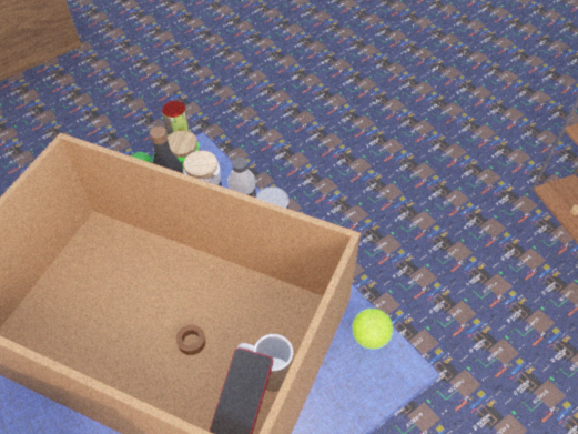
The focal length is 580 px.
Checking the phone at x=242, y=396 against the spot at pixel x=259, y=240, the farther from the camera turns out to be the spot at pixel x=259, y=240.
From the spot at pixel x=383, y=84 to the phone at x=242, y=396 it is one hundred ninety centimetres.
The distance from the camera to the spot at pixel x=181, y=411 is ninety-eight centimetres.
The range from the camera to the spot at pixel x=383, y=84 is two hundred fifty-five centimetres.
